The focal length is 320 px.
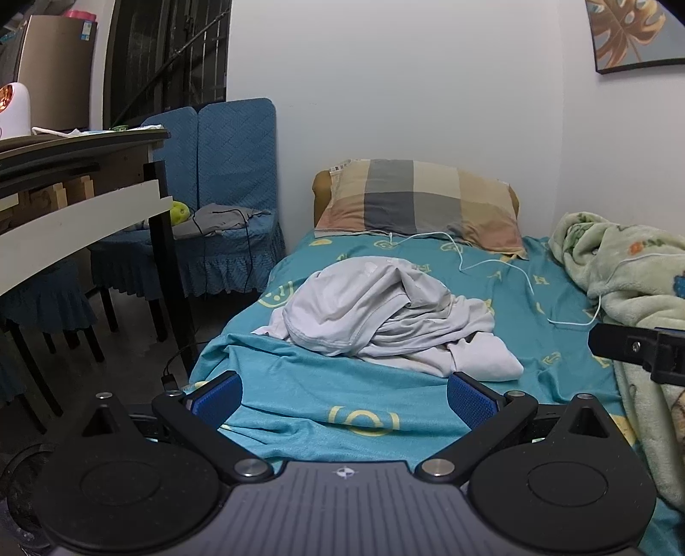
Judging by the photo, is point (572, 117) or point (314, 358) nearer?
point (314, 358)

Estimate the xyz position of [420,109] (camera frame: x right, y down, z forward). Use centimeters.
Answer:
(30.6, -78.4, 113.7)

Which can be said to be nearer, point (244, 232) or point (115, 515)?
point (115, 515)

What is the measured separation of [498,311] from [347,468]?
1.985 feet

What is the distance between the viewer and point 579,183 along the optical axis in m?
1.037

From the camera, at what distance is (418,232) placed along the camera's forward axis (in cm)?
99.5

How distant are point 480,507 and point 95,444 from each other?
0.279 ft

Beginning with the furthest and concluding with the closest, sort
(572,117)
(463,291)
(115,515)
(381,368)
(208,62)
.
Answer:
(208,62) > (572,117) > (463,291) > (381,368) > (115,515)

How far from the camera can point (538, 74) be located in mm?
983

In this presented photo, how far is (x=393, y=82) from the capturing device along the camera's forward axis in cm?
109.9

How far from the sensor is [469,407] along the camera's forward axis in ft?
0.385

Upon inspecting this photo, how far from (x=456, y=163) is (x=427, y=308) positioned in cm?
102.1

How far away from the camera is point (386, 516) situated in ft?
0.153

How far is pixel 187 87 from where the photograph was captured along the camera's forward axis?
121.9cm

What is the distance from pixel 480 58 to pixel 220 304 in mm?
1569

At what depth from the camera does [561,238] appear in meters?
0.810

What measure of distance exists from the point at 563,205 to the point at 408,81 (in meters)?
0.887

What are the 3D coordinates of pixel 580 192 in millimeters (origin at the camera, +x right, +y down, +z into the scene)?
(994, -454, 1035)

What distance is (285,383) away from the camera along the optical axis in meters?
0.389

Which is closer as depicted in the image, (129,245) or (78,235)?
(78,235)

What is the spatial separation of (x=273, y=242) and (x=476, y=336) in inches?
36.20

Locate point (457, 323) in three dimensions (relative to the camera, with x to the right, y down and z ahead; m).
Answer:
(0.158, 0.036, 0.441)

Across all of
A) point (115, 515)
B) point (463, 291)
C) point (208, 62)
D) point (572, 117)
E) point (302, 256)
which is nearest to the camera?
point (115, 515)
